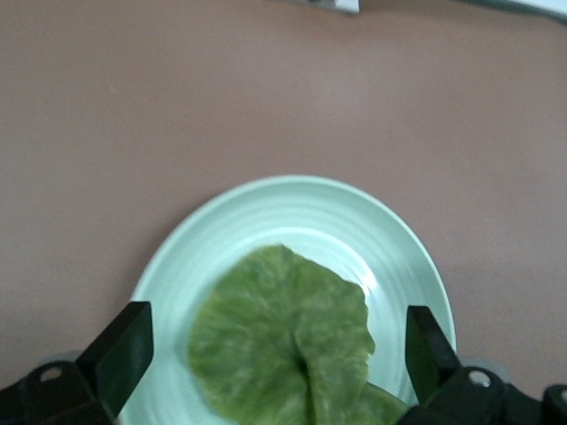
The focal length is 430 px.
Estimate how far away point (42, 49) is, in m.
0.257
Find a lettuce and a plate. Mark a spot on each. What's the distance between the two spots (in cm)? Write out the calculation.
Lettuce: at (282, 337), depth ≈ 24.9 cm
Plate: at (282, 208), depth ≈ 27.1 cm
Difference across the image ≈ 7.2 cm
Depth difference = 27.1 - 24.9 = 2.2 cm
Distance = √(difference across the image² + depth difference²) = √(7.2² + 2.2²) = 7.5 cm
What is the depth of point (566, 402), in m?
0.094
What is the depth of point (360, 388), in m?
0.247
